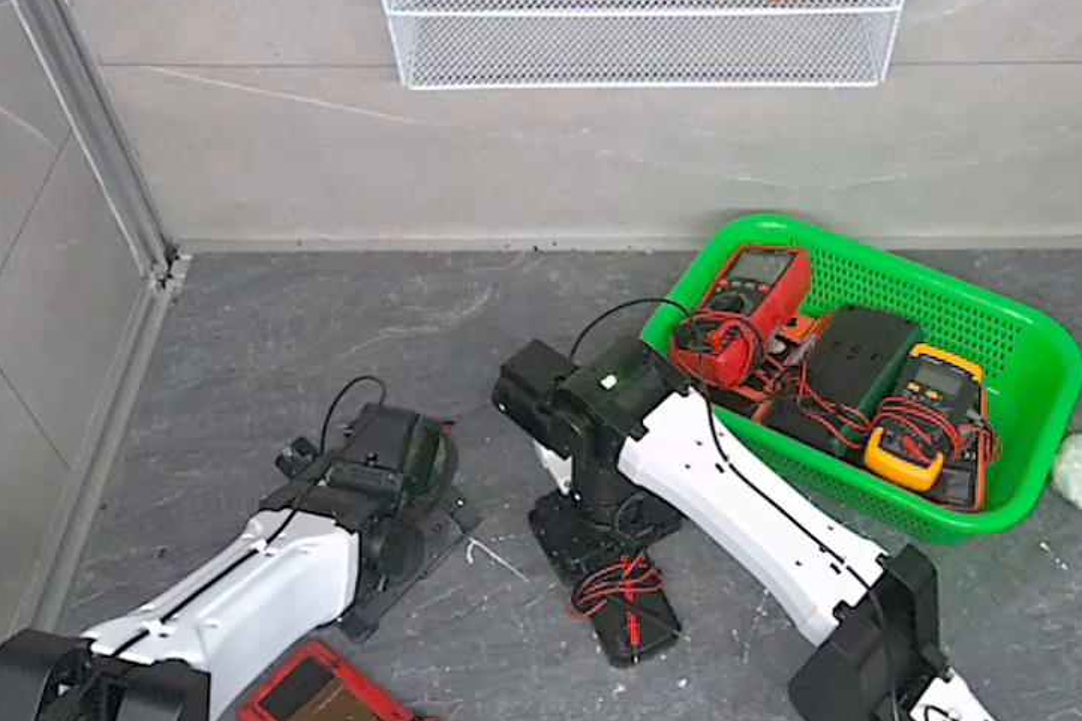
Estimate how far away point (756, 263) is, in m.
1.09
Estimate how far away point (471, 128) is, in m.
1.15
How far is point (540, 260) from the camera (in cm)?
121.8
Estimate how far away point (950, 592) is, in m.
0.96
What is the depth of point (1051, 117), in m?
1.14
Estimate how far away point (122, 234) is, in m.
1.21
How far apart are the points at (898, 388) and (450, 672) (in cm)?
46.7
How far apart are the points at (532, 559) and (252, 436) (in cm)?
31.4
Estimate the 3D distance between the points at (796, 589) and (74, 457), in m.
0.79
